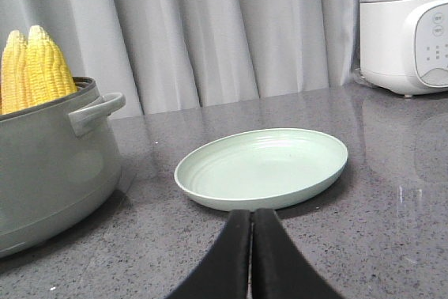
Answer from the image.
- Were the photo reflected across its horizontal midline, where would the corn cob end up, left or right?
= left
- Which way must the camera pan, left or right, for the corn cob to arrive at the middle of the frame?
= left
